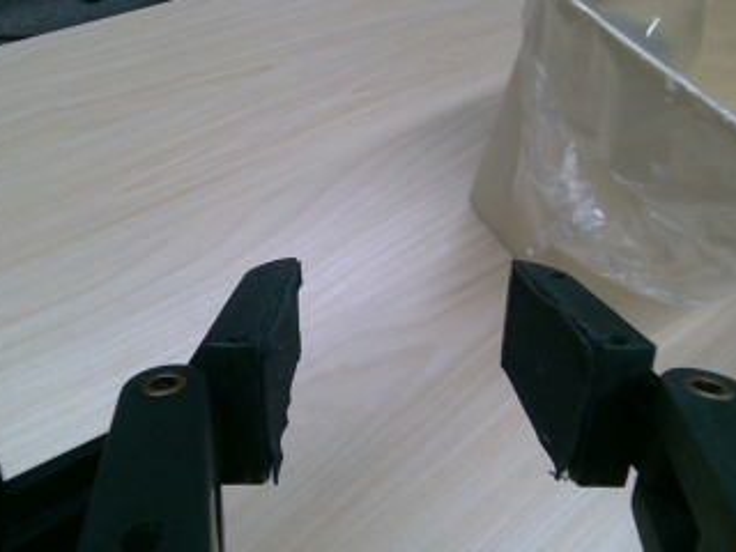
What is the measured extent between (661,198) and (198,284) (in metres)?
0.227

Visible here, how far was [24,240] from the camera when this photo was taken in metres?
0.281

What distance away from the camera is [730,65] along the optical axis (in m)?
0.294

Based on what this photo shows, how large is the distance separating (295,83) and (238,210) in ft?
0.415

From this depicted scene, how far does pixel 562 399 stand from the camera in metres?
0.082

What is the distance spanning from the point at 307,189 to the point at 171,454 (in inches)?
10.83

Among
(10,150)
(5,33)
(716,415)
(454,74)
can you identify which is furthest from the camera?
(5,33)

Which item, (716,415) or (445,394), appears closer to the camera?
(716,415)

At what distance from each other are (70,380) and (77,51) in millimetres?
264

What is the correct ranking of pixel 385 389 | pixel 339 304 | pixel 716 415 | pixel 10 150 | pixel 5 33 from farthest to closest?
1. pixel 5 33
2. pixel 10 150
3. pixel 339 304
4. pixel 385 389
5. pixel 716 415

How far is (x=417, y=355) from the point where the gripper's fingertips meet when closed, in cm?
16.0

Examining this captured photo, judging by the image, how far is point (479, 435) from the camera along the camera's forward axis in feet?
0.818

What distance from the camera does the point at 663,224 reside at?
7.90 inches

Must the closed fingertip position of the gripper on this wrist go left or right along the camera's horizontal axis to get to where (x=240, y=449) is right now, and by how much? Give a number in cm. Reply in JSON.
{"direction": "left", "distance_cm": 2.8}

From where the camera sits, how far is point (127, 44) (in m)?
0.380

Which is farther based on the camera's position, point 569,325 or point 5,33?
point 5,33

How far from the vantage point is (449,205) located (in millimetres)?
326

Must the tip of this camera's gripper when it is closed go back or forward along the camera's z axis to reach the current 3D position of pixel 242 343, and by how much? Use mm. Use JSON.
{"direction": "back", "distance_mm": 39}

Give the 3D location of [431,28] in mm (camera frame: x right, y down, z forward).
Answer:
(54, -213, 429)

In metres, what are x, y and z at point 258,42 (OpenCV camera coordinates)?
(-0.087, -0.187, 0.397)

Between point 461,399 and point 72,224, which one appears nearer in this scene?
point 461,399

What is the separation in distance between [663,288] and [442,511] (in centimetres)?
14.0

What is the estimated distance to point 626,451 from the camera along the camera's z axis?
0.077 metres

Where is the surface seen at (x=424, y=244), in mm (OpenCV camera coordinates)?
(34, -19, 307)

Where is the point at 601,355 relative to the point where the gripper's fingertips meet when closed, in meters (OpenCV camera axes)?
(0.026, 0.004, -0.040)

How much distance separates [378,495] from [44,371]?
0.174 m

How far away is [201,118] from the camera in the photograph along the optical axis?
34.6 centimetres
